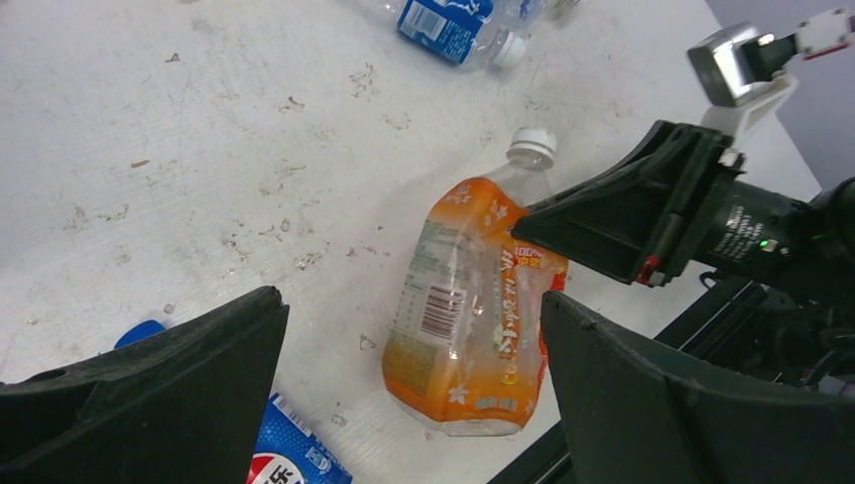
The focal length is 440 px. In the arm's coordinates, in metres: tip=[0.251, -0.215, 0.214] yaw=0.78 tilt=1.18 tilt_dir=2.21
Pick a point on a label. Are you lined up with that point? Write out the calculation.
Label: at (441, 22)
Where the gripper would land if it went straight down: (331, 335)
Gap right in the picture: about 0.069 m
Gap up in the picture: about 0.268 m
Picture right, in the arm's axes = (cos(yaw), sin(yaw)) = (cos(0.78), sin(0.78)) = (0.711, 0.703)
Picture up, in the arm's axes = (-sin(yaw), cos(yaw)) = (-0.703, 0.711)
Move = gap right * picture right + gap up * picture up = 0.069 * (0.711, 0.703) + 0.268 * (-0.703, 0.711) = (-0.139, 0.239) m
Target = tip + move = (0.251, -0.215) + (-0.139, 0.239) = (0.112, 0.024) m
Length of the move = sqrt((-0.139)^2 + 0.239^2) = 0.276 m
Lined up (within 0.02 m)? 0.276 >= 0.02, so no
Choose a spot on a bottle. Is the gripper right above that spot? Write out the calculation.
Bottle: at (464, 352)
Where the gripper would land if it went straight down: (331, 335)
Gap right in the picture: about 0.061 m
Gap up in the picture: about -0.014 m
Picture right, in the arm's axes = (cos(yaw), sin(yaw)) = (cos(0.78), sin(0.78)) = (0.711, 0.703)
Picture up, in the arm's axes = (-sin(yaw), cos(yaw)) = (-0.703, 0.711)
Move = gap right * picture right + gap up * picture up = 0.061 * (0.711, 0.703) + (-0.014) * (-0.703, 0.711) = (0.053, 0.033) m
Target = tip + move = (0.251, -0.215) + (0.053, 0.033) = (0.304, -0.182) m
Length of the move = sqrt(0.053^2 + 0.033^2) = 0.062 m
Lined up (within 0.02 m)? 0.062 >= 0.02, so no
